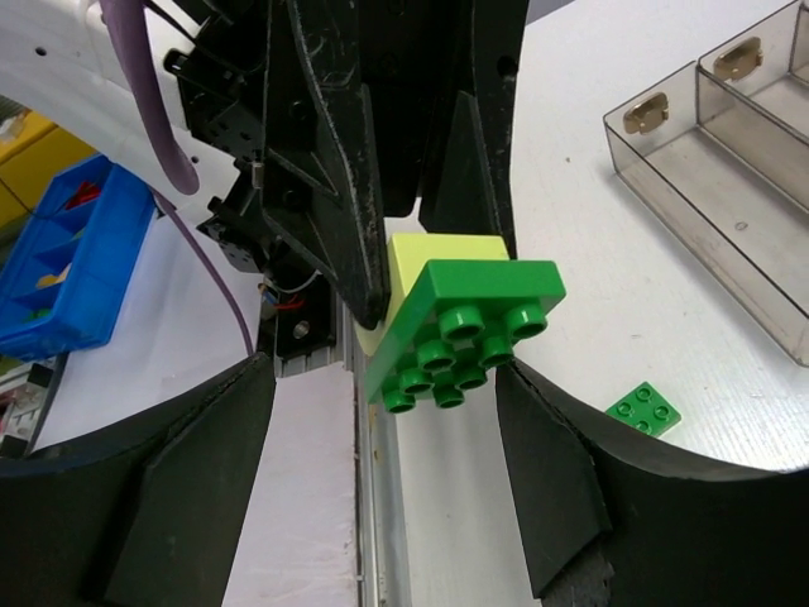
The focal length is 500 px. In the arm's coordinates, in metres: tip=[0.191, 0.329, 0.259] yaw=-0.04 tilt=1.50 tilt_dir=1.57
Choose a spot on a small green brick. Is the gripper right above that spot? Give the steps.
Small green brick: at (641, 410)
Spot straight below the gripper: (384, 365)
Gap right in the image ≈ 0.074 m
Gap up in the image ≈ 0.064 m (as if seen from straight overhead; perspective puts the point's pixel below the landing spot)
Image right, in the arm's axes = (cos(yaw), sin(yaw)) = (cos(-0.04), sin(-0.04)) = (0.999, -0.040)
Image up, in the arm's axes = (-sin(yaw), cos(yaw)) = (0.040, 0.999)
Move = gap right × image right + gap up × image up = 0.074 × (0.999, -0.040) + 0.064 × (0.040, 0.999) = (0.076, 0.061) m
Target = tip + move = (0.191, 0.329) + (0.076, 0.061) = (0.267, 0.390) m
Length of the move = √(0.076² + 0.061²) = 0.097 m
Lined up (within 0.02 m)? 0.097 ≥ 0.02, so no
